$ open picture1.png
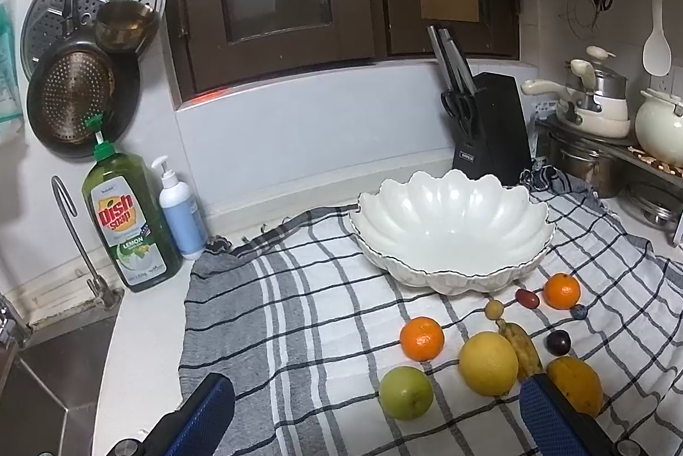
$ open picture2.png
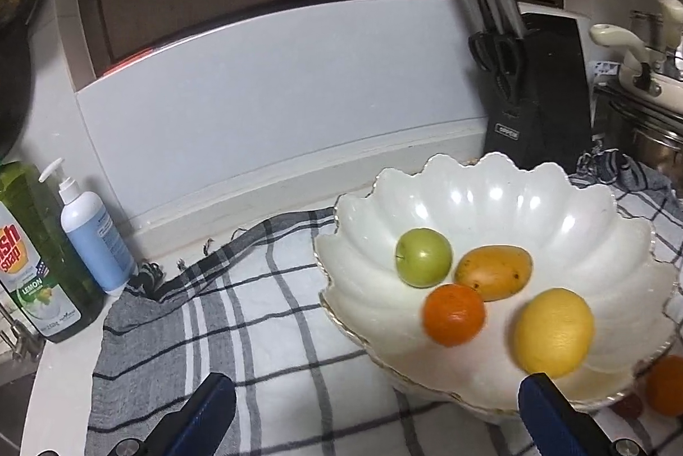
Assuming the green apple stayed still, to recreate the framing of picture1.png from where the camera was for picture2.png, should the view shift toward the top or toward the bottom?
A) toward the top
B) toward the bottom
A)

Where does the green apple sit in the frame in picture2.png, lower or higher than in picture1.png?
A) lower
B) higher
B)

